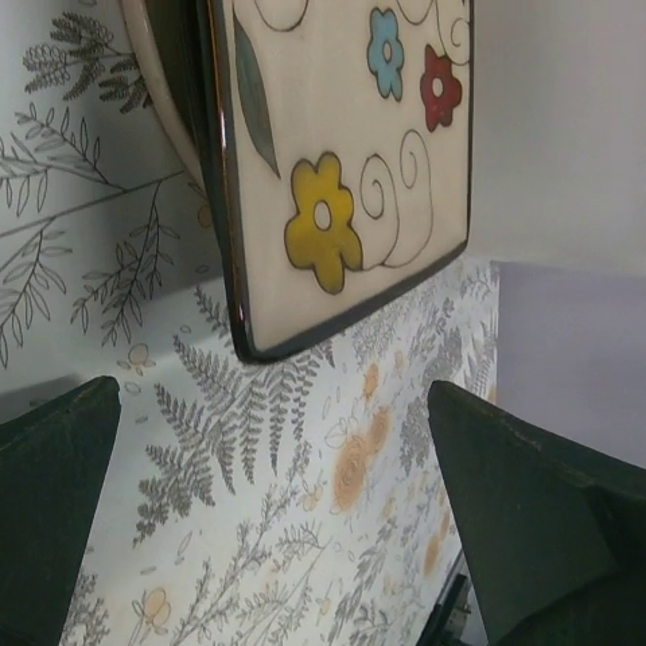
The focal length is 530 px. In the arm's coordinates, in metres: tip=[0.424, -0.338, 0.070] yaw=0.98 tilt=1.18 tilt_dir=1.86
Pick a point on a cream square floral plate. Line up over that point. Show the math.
Cream square floral plate: pixel (334, 124)
Spot straight below the gripper: (151, 374)
Offset right in the picture ≈ 0.044 m
Offset up in the picture ≈ 0.085 m
Picture right, in the arm's axes = (cos(yaw), sin(yaw)) = (cos(0.98), sin(0.98)) = (0.557, 0.830)
Picture up, in the arm's axes = (-sin(yaw), cos(yaw)) = (-0.830, 0.557)
Move = offset right × picture right + offset up × picture up = 0.044 × (0.557, 0.830) + 0.085 × (-0.830, 0.557) = (-0.046, 0.084) m
Target = tip + move = (0.424, -0.338) + (-0.046, 0.084) = (0.378, -0.254) m
Distance to move = √((-0.046)² + 0.084²) = 0.096 m
Already lined up (within 0.02 m)? 0.096 ≥ 0.02, so no
